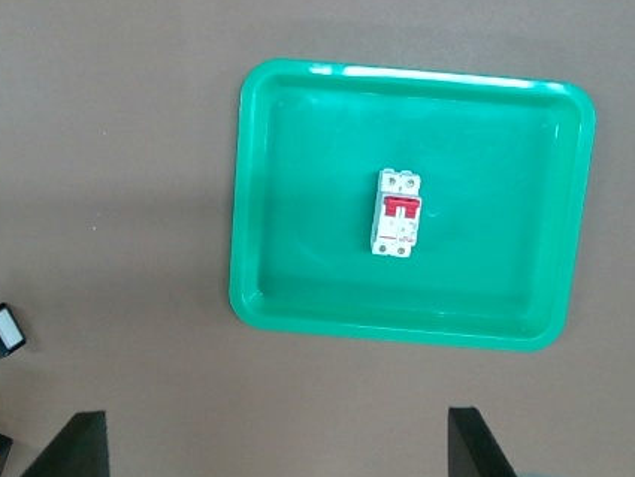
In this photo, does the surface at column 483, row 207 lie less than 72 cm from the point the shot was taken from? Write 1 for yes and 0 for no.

1

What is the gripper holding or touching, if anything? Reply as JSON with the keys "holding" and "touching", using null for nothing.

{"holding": null, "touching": null}

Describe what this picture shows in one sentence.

A white circuit breaker with a red switch lies in a green tray on a grey-brown surface, with dark gripper fingers at the bottom edge.

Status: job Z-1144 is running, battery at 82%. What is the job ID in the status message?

Z-1144

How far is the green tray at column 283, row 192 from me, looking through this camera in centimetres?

58 cm

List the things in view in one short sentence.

There is a green tray, a white and red circuit breaker, two dark gripper fingers, and parts of dark objects at the left edge.

